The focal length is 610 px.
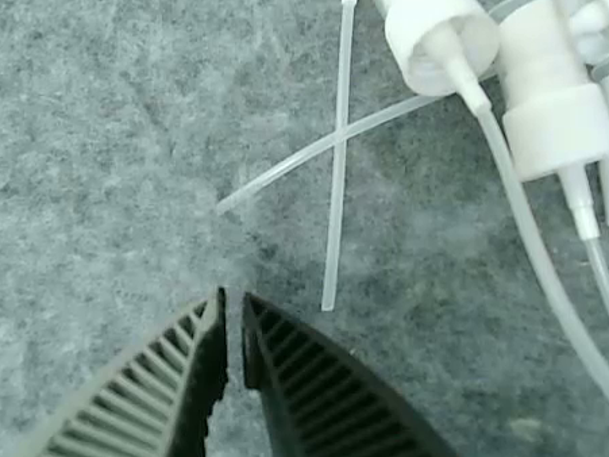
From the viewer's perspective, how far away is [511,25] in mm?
142

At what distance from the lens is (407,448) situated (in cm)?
8.9

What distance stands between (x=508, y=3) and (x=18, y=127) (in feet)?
0.423

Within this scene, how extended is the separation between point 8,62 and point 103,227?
2.07 inches

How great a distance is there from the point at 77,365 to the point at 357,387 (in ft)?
0.239

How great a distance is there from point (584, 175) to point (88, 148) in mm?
117

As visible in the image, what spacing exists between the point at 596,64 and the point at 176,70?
4.06 inches

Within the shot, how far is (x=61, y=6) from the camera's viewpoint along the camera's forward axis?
163 millimetres

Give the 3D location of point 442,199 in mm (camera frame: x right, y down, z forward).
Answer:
(33, -7, 147)

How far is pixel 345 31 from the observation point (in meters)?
0.158

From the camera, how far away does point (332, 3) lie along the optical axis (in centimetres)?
16.0

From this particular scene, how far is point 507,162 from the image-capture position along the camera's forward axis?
14.5 cm

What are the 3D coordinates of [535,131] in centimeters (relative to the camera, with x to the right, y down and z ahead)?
(5.0, -2.1, 13.4)

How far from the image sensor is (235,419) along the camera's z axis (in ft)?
0.451

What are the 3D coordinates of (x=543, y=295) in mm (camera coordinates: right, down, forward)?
(55, 15, 141)

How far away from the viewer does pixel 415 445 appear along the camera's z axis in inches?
3.53

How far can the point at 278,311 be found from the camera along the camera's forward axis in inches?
4.91

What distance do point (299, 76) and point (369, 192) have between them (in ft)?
0.115
